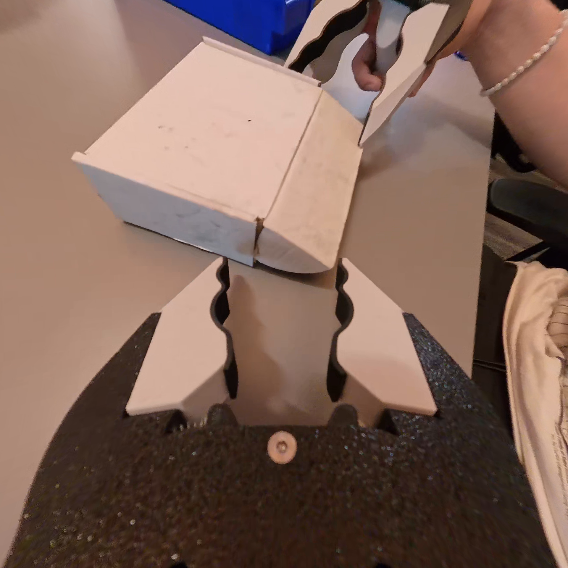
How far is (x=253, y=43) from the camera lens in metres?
0.298

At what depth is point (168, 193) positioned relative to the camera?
13.0 centimetres

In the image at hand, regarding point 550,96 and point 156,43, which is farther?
point 156,43

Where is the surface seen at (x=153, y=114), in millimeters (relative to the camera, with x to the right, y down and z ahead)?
(-82, -107, 150)

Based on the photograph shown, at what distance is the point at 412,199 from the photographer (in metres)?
0.235

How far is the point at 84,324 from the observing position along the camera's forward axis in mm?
144

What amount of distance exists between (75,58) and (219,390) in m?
0.363

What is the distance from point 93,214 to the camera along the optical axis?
0.571ft

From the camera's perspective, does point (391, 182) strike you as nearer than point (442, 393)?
No

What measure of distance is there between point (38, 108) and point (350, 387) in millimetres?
323

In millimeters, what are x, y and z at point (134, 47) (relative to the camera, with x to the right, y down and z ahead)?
(-164, -259, 262)

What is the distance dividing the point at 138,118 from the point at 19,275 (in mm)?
123

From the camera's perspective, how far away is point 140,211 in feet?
0.500

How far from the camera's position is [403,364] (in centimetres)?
7.3

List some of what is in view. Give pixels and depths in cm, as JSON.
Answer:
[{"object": "blue bin", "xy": [255, 21], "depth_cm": 27.8}, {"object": "white mailer box", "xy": [215, 147], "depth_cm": 14.8}]

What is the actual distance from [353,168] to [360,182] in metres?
0.051

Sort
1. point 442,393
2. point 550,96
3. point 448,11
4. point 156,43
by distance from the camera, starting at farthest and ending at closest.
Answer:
point 156,43 > point 550,96 > point 448,11 > point 442,393

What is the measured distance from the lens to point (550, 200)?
32.6cm
